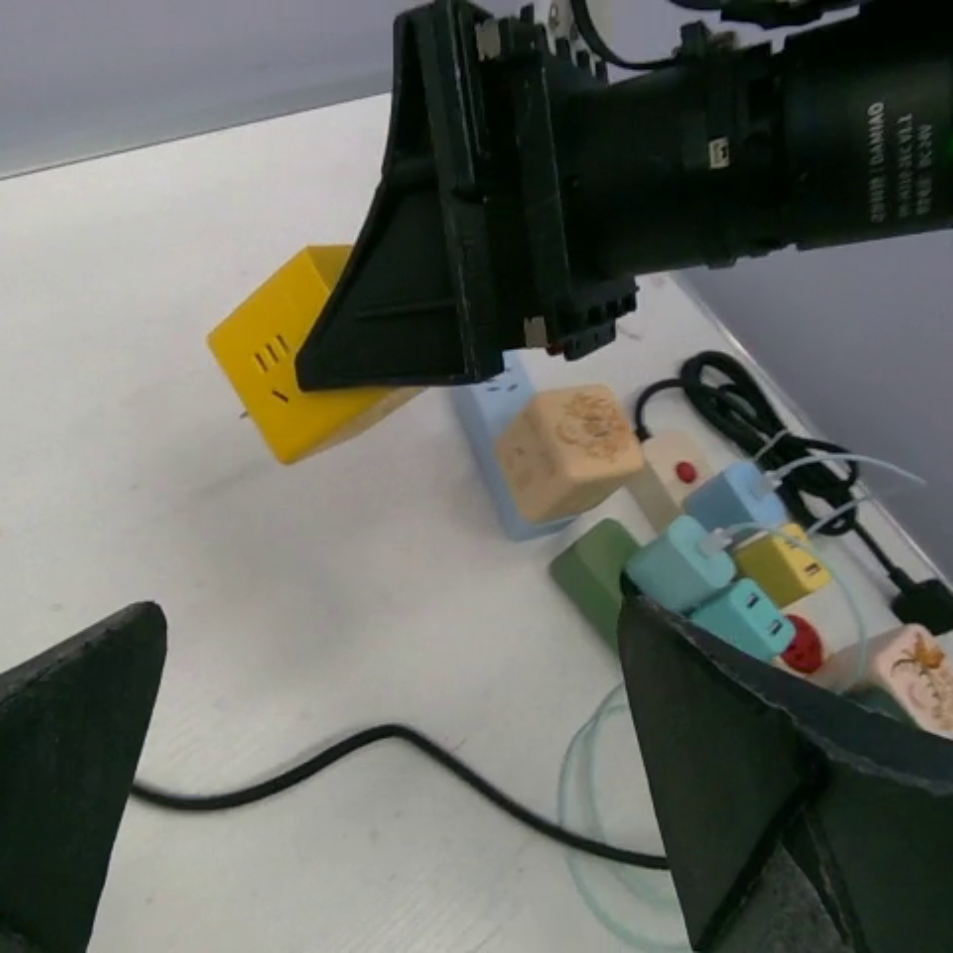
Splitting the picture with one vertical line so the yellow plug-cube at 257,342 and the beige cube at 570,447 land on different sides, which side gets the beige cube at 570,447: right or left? Right
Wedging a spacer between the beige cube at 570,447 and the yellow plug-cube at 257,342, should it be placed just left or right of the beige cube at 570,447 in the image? Left
